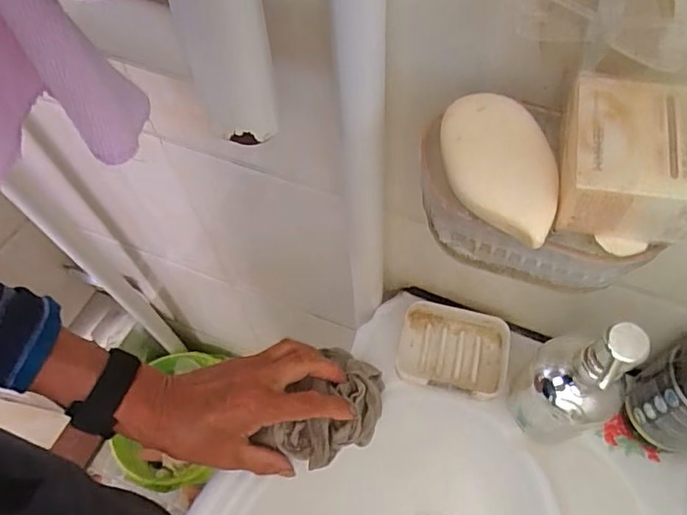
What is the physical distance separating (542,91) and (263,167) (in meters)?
0.269

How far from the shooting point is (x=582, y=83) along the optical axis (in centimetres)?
25.4

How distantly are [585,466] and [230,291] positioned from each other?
530mm

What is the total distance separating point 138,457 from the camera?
3.481 ft

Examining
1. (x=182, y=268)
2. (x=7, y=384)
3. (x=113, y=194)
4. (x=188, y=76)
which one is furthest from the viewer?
(x=182, y=268)

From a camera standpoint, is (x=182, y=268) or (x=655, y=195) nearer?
(x=655, y=195)

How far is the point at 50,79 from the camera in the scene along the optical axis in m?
0.175

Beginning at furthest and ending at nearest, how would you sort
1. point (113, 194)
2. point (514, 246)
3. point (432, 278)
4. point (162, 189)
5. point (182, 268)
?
point (182, 268) > point (113, 194) > point (162, 189) > point (432, 278) > point (514, 246)

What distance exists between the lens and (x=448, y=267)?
0.498m

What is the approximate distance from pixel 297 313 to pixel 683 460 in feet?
1.604

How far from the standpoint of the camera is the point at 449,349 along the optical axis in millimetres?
534

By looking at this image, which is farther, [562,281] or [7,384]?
[7,384]

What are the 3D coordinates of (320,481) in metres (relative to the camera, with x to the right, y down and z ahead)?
(-0.023, 0.228, 0.539)

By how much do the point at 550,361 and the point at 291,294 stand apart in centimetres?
38.6

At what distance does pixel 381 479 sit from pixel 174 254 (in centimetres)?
43.6

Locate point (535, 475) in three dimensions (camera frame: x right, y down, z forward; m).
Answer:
(0.183, 0.208, 0.492)

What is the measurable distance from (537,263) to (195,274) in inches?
24.28

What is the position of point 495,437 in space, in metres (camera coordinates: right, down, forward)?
(0.148, 0.174, 0.503)

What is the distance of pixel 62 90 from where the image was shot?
17.7 centimetres

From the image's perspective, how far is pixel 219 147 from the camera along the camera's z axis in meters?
0.498

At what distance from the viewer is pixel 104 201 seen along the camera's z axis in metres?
0.728

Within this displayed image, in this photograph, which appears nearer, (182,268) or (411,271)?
(411,271)

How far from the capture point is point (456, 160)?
26.1 cm
